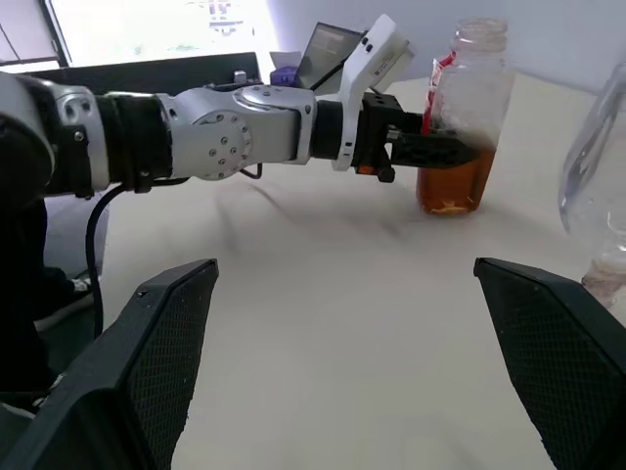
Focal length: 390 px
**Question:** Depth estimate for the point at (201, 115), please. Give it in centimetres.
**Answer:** 27.6 centimetres

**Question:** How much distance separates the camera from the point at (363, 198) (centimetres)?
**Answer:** 40.1 centimetres

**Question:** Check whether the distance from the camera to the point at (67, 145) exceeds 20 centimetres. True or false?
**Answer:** true

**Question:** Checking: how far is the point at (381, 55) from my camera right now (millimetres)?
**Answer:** 269 millimetres

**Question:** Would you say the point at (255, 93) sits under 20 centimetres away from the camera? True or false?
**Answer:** false

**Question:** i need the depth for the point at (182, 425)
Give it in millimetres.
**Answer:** 77 millimetres

